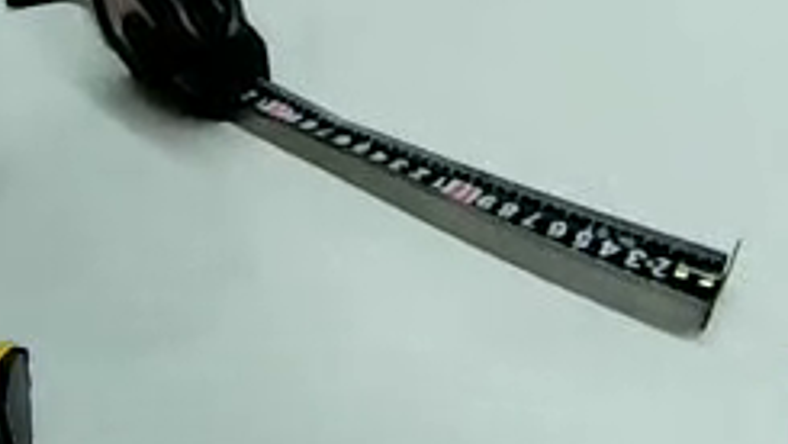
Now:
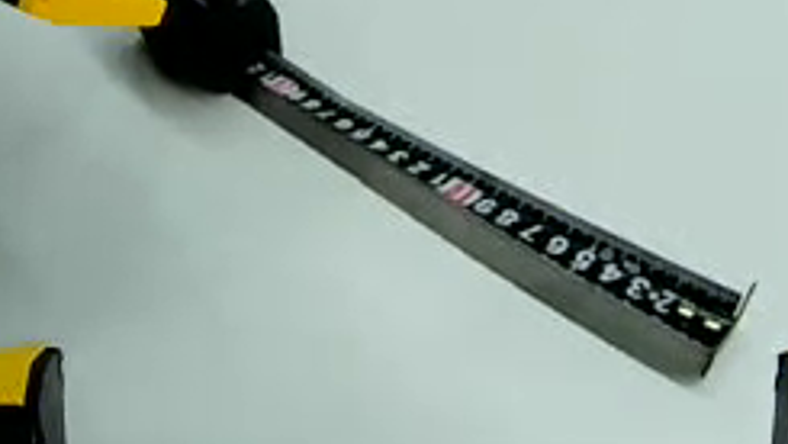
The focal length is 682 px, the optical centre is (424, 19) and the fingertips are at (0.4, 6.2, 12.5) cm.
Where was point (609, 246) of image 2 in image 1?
[604, 225]
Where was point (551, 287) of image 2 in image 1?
[552, 265]
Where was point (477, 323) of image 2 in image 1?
[479, 303]
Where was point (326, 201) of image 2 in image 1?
[326, 208]
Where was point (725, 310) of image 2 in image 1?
[715, 268]
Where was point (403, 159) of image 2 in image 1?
[403, 167]
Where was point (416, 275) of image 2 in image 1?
[418, 266]
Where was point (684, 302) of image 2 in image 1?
[678, 265]
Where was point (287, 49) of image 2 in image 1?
[276, 75]
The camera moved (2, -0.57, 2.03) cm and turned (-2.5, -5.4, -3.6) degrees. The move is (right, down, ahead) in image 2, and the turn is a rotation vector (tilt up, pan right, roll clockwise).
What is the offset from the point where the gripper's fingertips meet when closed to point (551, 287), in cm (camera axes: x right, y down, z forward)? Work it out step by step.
Same point in image 1: (552, 265)
Lens distortion: large, but it has little effect on this depth
Without the rotation = (552, 265) rotated by (2.5, 5.4, 3.6) degrees = (602, 246)
Disparity in x = 602 − 551 = 51 px
Pixels from centre = 602 − 424 = 178 px
Depth = (focal length × move right − pixels from centre × move ahead) / disparity = (682 × 2 − 178 × 2.03) / 51 = (1364 − 361.34) / 51 = 1002.66 / 51 = 19.7 cm
Right of the camera ≈ 3.9 cm
Down from the camera ≈ 8.3 cm
Offset = (right, down, depth) − fingertips = (3.9, 8.3, 19.7) − (0.4, 6.2, 12.5) = (3.5, 2.1, 7.2) cm
Between the fingers? no
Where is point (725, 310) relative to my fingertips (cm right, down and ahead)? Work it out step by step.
Same point in image 1: (715, 268)
Lens distortion: too large to triangulate
Depth by eye ≈ 17.3 cm
Right of the camera ≈ 8.8 cm
Down from the camera ≈ 8.5 cm
Offset = (right, down, depth) − fingertips = (8.8, 8.5, 17.3) − (0.4, 6.2, 12.5) = (8.4, 2.3, 4.8) cm
Between the fingers? no
